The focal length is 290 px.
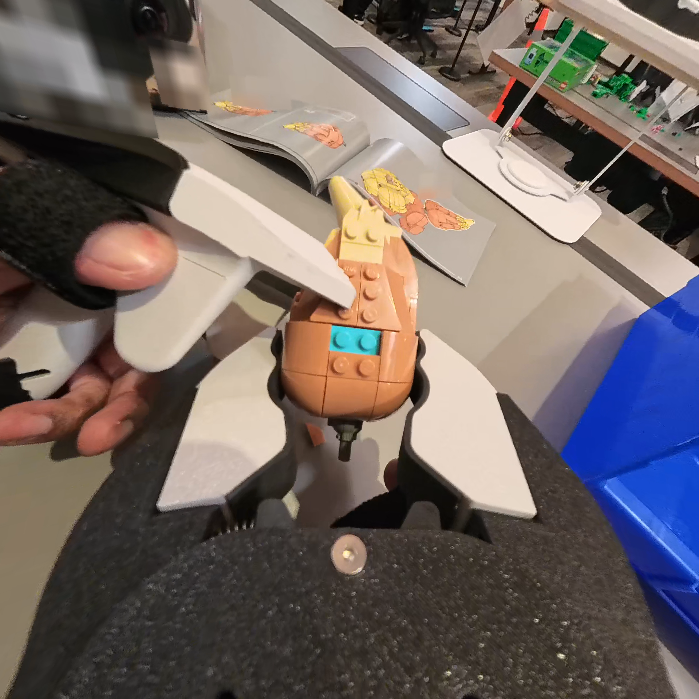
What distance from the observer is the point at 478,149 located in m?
0.440

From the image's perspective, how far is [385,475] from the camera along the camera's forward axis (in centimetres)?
18.3

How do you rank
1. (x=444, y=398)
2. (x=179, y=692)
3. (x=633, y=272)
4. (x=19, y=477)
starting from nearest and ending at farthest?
(x=179, y=692)
(x=444, y=398)
(x=19, y=477)
(x=633, y=272)

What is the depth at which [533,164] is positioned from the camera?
469 mm

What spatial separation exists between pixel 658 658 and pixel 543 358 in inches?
10.42

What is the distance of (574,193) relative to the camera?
416 millimetres

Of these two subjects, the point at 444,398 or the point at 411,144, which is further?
the point at 411,144

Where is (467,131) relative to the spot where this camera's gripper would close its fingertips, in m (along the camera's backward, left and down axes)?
(-0.326, -0.190, -0.341)

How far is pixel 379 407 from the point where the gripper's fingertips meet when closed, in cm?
5.6

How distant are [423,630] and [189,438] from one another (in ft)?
0.206

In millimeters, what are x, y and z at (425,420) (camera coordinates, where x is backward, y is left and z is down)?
(-82, -21, 20)

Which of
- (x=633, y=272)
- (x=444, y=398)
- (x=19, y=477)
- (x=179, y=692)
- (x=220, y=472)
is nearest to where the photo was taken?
(x=179, y=692)

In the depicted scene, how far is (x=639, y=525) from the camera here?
6.07 inches

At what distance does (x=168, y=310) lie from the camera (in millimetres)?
87

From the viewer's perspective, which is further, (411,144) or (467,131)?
(467,131)

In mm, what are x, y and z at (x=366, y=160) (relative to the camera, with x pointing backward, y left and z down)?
(-304, -17, -196)

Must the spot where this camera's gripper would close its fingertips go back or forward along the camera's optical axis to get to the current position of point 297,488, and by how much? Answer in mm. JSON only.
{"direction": "forward", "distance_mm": 26}

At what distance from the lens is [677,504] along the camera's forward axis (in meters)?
0.224

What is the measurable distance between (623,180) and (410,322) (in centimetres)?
186.7

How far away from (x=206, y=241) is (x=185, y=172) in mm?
17

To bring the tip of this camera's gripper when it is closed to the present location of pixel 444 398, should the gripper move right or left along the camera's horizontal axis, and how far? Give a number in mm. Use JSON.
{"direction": "right", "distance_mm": 29}

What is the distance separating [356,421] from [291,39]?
0.651m

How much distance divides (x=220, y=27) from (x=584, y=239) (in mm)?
603

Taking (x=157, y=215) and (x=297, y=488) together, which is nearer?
(x=157, y=215)

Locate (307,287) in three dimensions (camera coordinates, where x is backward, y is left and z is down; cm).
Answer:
(-8.7, 1.2, -1.8)

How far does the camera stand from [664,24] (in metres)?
0.309

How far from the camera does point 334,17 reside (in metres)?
0.578
